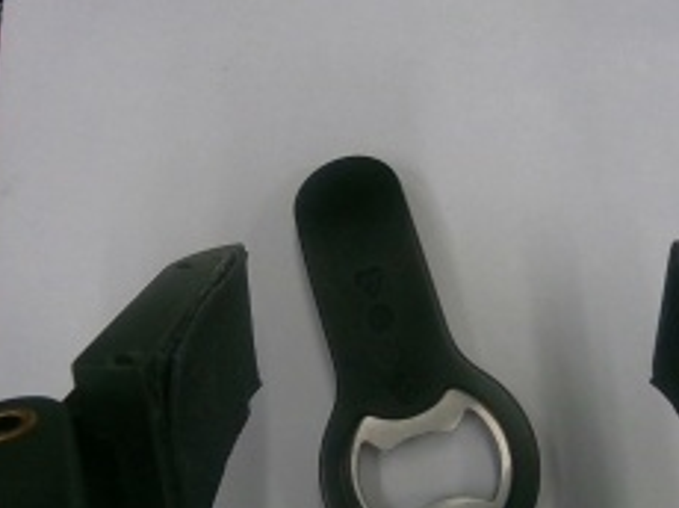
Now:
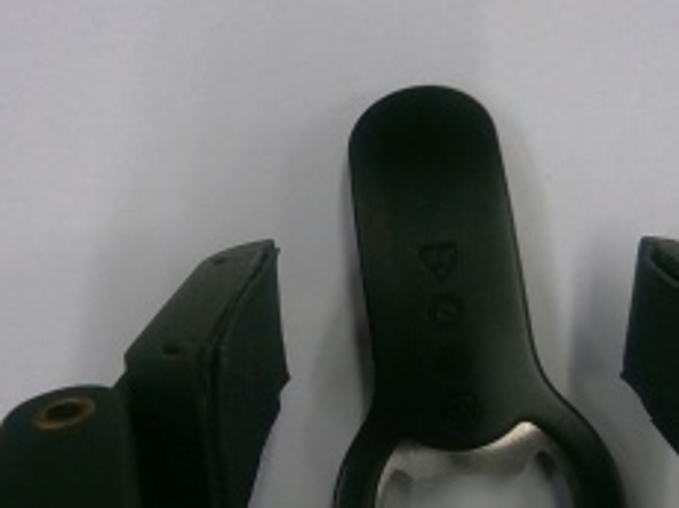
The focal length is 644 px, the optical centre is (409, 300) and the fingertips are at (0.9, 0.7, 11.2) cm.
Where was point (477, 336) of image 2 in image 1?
[406, 332]
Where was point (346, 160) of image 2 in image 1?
[295, 221]
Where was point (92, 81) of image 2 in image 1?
[97, 193]
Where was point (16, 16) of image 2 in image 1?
[33, 154]
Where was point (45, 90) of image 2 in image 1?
[62, 206]
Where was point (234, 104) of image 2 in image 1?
[207, 193]
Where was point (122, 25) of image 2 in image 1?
[115, 148]
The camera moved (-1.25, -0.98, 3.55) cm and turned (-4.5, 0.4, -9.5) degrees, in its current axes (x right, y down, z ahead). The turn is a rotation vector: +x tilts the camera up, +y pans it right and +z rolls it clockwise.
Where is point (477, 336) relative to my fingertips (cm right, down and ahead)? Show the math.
In image 1: (406, 332)
Lens distortion: small
Without the rotation = (406, 332) rotated by (4.5, -0.4, 9.5) degrees = (400, 280)
Disparity in x = 400 - 477 = -77 px
Pixels from centre = 400 - 409 = -9 px
Depth = (focal length · move right - pixels from centre · move ahead) / disparity = (644 · (-1.25) - (-9) · 3.55) / (-77) = (-805 - (-31.95)) / (-77) = -773.05 / (-77) = 10.0 cm
Right of the camera = (x - centre x) · depth / focal length = (477 - 409) · 10.0 / 644 = 1.1 cm
Down from the camera = (y - centre y) · depth / focal length = (336 - 300) · 10.0 / 644 = 0.6 cm
Offset = (right, down, depth) - fingertips = (1.1, 0.6, 10.0) - (0.9, 0.7, 11.2) = (0.2, -0.1, -1.2) cm
Between the fingers? yes
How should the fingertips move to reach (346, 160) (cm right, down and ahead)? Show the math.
In image 1: (295, 221)
Lens distortion: small
Without the rotation = (295, 221) rotated by (4.5, -0.4, 9.5) degrees = (308, 151)
Disparity in x = 308 - 346 = -38 px
Pixels from centre = 308 - 409 = -101 px
Depth = (focal length · move right - pixels from centre · move ahead) / disparity = (644 · (-1.25) - (-101) · 3.55) / (-38) = (-805 - (-358.55)) / (-38) = -446.45 / (-38) = 11.7 cm
Right of the camera = (x - centre x) · depth / focal length = (346 - 409) · 11.7 / 644 = -1.1 cm
Down from the camera = (y - centre y) · depth / focal length = (160 - 300) · 11.7 / 644 = -2.5 cm
Offset = (right, down, depth) - fingertips = (-1.1, -2.5, 11.7) - (0.9, 0.7, 11.2) = (-2.0, -3.2, 0.5) cm
Between the fingers? no
